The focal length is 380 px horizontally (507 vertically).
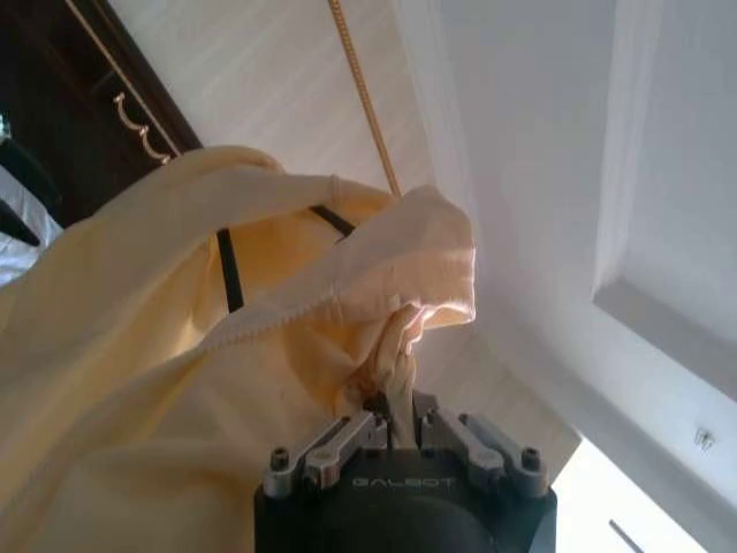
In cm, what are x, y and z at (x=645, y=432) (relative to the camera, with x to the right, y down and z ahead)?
(189.8, 78.7, 262.0)

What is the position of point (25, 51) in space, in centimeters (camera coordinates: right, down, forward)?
(-107.6, -53.5, 114.1)

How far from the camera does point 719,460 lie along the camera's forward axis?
2.18m

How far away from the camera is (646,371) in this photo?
2244 millimetres

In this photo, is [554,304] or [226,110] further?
[554,304]

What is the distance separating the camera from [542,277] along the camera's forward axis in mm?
2562

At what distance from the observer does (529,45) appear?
5.327 ft

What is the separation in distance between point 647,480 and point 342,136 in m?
2.71

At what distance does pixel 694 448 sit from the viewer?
2.29 metres

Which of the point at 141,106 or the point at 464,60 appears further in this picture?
the point at 464,60

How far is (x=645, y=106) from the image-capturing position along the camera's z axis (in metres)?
1.50

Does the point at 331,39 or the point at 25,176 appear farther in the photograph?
the point at 331,39

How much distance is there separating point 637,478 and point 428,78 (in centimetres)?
251.4

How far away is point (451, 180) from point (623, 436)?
1896 mm

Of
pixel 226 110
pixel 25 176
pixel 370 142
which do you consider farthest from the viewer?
pixel 370 142

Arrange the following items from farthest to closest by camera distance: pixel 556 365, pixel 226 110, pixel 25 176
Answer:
1. pixel 556 365
2. pixel 226 110
3. pixel 25 176

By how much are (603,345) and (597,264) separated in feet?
1.92

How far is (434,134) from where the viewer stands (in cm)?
233.7

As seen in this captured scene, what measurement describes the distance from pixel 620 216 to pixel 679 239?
254 mm

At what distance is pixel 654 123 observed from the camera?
4.980ft

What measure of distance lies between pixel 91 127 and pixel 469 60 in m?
1.69

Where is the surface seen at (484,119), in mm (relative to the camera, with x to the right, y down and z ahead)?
(621, -701, 2132)

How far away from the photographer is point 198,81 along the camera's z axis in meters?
1.49
